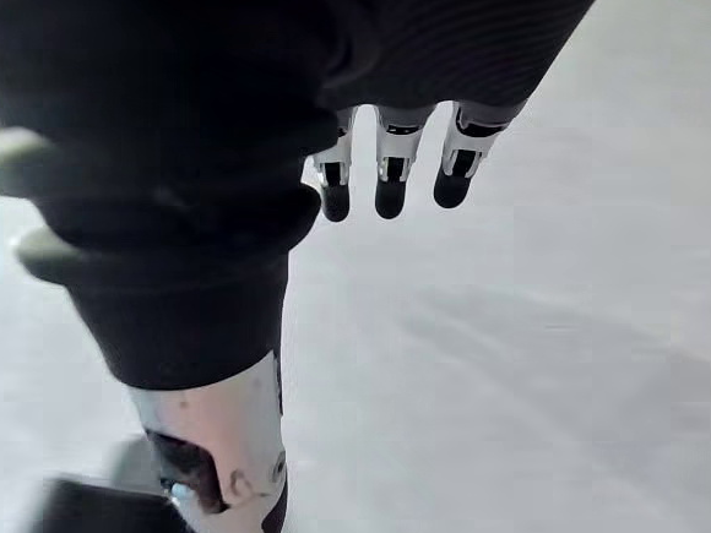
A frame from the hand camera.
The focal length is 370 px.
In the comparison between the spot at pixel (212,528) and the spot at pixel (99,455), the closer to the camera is the spot at pixel (212,528).
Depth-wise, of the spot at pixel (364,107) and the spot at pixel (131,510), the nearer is the spot at pixel (131,510).
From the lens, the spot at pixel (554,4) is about 6.4 cm away.
